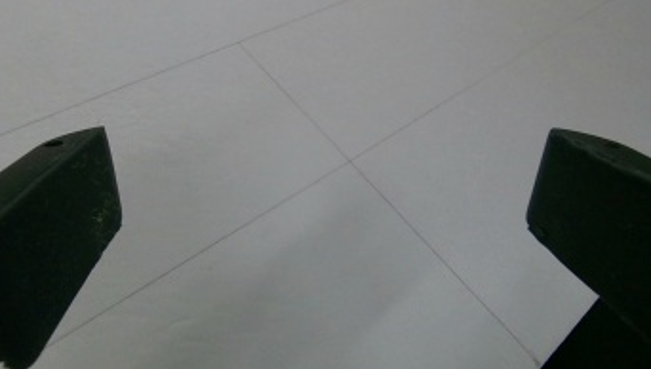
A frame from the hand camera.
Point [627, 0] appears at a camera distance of 12.2 inches.
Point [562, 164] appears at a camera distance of 3.2 inches.
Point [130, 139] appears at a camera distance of 6.9 inches.
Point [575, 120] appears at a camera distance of 9.2 inches.
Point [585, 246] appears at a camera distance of 3.1 inches.
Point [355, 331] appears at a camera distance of 6.0 inches.
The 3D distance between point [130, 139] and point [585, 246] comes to 6.6 inches.
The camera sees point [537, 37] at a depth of 10.5 inches.
